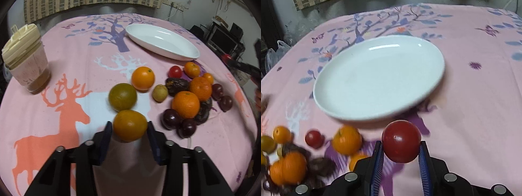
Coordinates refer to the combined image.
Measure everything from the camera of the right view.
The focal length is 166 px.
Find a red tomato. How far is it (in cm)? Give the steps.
Location: (401, 145)
Opposite edges: (401, 120), (401, 164)
Apparent size = 164 - 120 = 44 px
True size: about 3.3 cm
Distance from the camera = focal length * true size / apparent size = 166 * 3.3 / 44 = 12.4 cm
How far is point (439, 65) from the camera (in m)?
0.28
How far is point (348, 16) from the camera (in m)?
0.65
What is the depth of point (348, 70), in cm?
35.9
